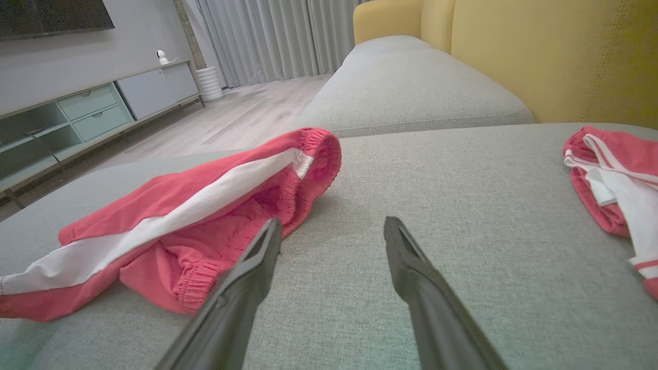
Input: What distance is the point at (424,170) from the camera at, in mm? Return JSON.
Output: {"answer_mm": 268}
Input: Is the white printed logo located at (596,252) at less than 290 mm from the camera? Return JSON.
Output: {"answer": null}
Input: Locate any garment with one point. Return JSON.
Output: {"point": [180, 205]}
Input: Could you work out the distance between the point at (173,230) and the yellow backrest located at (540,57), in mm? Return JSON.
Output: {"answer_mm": 728}
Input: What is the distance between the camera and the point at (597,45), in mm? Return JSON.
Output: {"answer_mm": 380}
